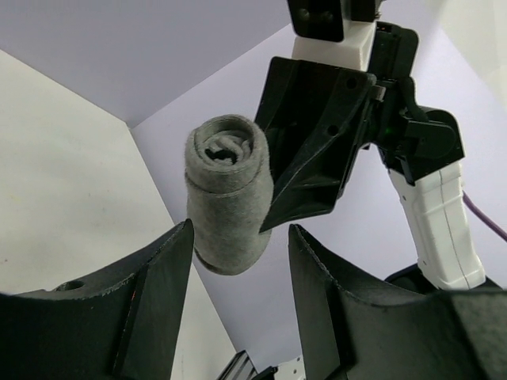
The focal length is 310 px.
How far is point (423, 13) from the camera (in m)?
0.80
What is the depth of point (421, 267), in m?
0.41
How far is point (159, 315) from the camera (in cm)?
9.8
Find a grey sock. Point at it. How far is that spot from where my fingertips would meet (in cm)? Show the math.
Where the fingertips would meet: at (240, 228), depth ≈ 14.9 cm
Grey sock: at (227, 176), depth ≈ 13.6 cm
Ahead = object depth − fingertip depth = 13.6 − 14.9 = -1.3 cm
Right of the fingertips ≈ -0.5 cm
Down from the fingertips ≈ -2.5 cm
Total distance = √(ahead² + right² + down²) = √((-1.3)² + (-0.5)² + (-2.5)²) = 2.9 cm
